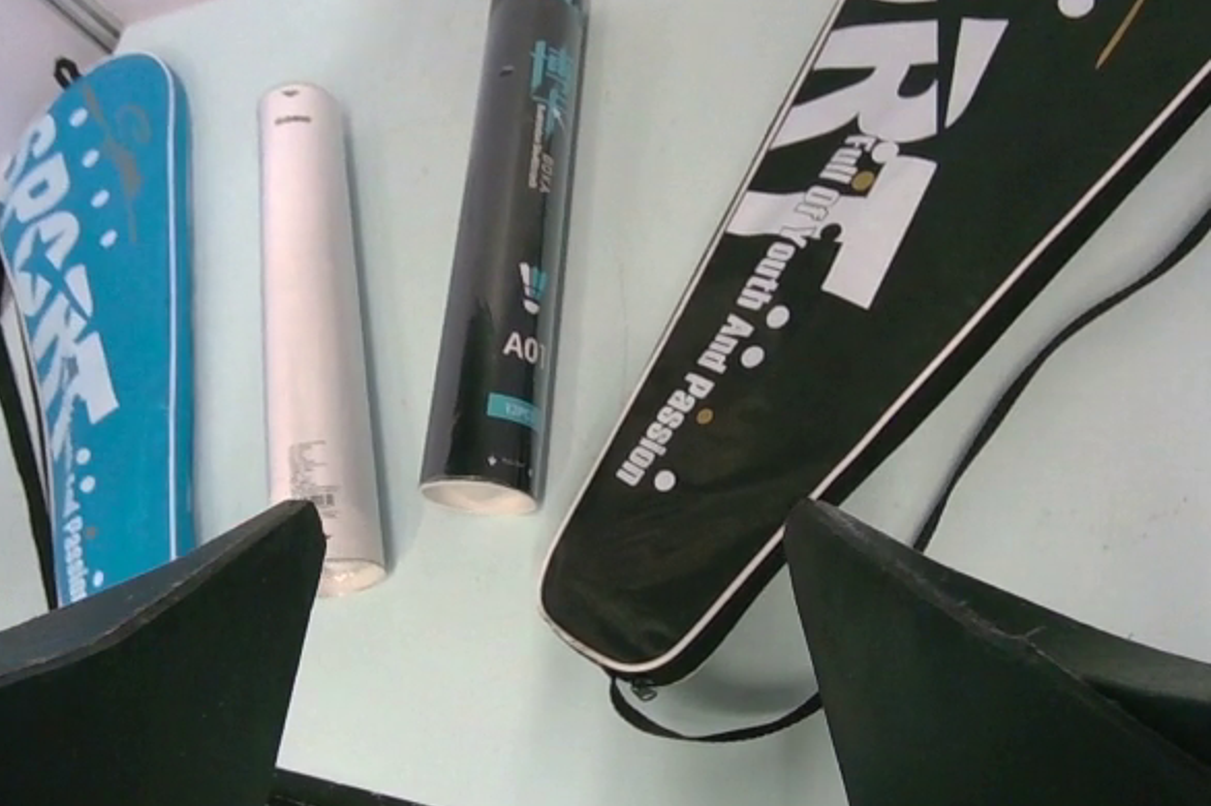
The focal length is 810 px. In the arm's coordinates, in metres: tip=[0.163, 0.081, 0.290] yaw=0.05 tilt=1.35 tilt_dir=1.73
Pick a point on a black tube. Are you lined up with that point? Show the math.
Black tube: at (507, 236)
Where the gripper would land if it went straight down: (797, 676)
Offset right in the image ≈ -0.127 m
Offset up in the image ≈ 0.256 m
Image right, in the arm's axes = (cos(yaw), sin(yaw)) = (cos(0.05), sin(0.05)) = (0.999, 0.050)
Image up, in the arm's axes = (-sin(yaw), cos(yaw)) = (-0.050, 0.999)
Move = offset right * image right + offset up * image up = -0.127 * (0.999, 0.050) + 0.256 * (-0.050, 0.999) = (-0.140, 0.249) m
New position = tip + move = (0.163, 0.081) + (-0.140, 0.249) = (0.023, 0.330) m
Length of the move = sqrt((-0.140)^2 + 0.249^2) = 0.286 m
Lined up (within 0.02 m)? 0.286 >= 0.02, so no
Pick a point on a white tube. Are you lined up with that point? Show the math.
White tube: at (315, 323)
Where the gripper would land if it went straight down: (797, 676)
Offset right in the image ≈ -0.274 m
Offset up in the image ≈ 0.237 m
Image right, in the arm's axes = (cos(yaw), sin(yaw)) = (cos(0.05), sin(0.05)) = (0.999, 0.050)
Image up, in the arm's axes = (-sin(yaw), cos(yaw)) = (-0.050, 0.999)
Move = offset right * image right + offset up * image up = -0.274 * (0.999, 0.050) + 0.237 * (-0.050, 0.999) = (-0.286, 0.223) m
New position = tip + move = (0.163, 0.081) + (-0.286, 0.223) = (-0.123, 0.304) m
Length of the move = sqrt((-0.286)^2 + 0.223^2) = 0.363 m
Lined up (within 0.02 m)? 0.363 >= 0.02, so no
